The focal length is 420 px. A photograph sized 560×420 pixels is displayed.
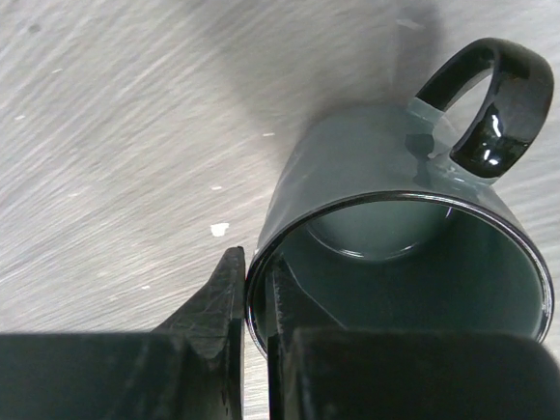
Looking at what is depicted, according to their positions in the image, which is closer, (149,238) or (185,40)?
(185,40)

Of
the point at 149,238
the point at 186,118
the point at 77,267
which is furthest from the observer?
the point at 77,267

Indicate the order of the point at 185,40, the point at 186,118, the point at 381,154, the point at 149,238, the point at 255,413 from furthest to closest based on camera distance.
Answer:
the point at 149,238, the point at 186,118, the point at 185,40, the point at 381,154, the point at 255,413

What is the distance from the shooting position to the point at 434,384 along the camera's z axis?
0.03 metres

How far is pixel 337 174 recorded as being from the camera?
13.3 centimetres

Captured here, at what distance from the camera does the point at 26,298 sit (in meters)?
0.33

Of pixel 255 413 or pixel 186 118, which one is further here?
pixel 186 118

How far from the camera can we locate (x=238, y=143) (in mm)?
210

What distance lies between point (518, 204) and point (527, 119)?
9.6cm

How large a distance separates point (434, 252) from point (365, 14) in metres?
0.10

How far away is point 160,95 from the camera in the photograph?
0.674ft

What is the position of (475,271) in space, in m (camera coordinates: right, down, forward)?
(0.076, 0.024, 0.163)

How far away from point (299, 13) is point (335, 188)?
8.9 cm

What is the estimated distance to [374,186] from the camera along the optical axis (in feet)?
0.39

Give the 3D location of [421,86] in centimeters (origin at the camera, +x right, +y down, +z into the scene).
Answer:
(5.9, -5.2, 17.6)

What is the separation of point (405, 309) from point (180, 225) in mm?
136

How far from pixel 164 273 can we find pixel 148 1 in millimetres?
162

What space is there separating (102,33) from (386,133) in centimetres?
14.1

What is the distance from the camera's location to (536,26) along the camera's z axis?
0.16m

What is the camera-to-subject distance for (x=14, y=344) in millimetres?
33

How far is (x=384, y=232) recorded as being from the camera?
0.20m

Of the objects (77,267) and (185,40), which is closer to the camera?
(185,40)

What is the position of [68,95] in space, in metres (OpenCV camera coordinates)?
(-0.113, -0.061, 0.218)
